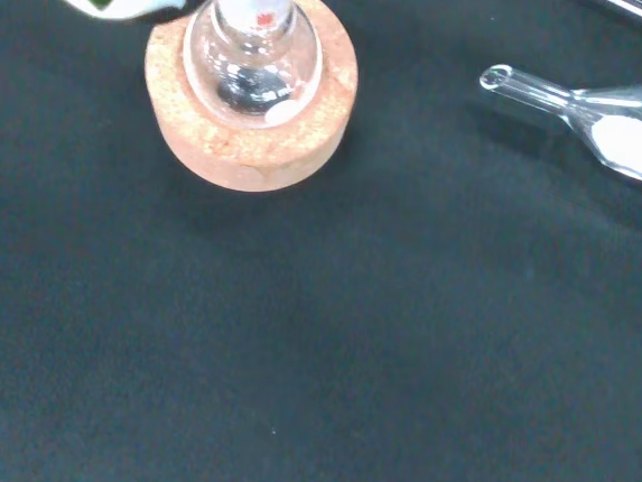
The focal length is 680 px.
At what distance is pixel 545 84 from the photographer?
0.286 metres

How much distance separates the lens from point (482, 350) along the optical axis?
0.267 meters

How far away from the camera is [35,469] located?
0.772 feet

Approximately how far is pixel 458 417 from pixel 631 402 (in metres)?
0.069

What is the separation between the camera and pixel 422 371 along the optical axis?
0.858ft

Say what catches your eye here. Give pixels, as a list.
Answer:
- cork ring (249, 130)

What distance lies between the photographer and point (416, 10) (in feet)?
1.001

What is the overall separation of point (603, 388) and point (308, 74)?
0.542 feet

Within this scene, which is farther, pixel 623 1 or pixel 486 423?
pixel 623 1

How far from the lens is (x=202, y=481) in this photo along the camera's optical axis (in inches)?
9.48

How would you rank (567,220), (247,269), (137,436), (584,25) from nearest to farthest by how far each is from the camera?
(137,436) → (247,269) → (567,220) → (584,25)

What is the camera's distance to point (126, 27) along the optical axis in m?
0.285

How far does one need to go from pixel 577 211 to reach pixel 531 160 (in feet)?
0.092

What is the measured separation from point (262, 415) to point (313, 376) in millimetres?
23

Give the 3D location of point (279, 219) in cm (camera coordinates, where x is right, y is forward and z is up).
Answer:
(-1.6, 27.1, 0.9)

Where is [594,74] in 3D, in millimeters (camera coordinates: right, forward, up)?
(121, 307, 74)

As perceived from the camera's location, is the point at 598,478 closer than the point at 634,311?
Yes

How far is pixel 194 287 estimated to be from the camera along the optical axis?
0.851 feet
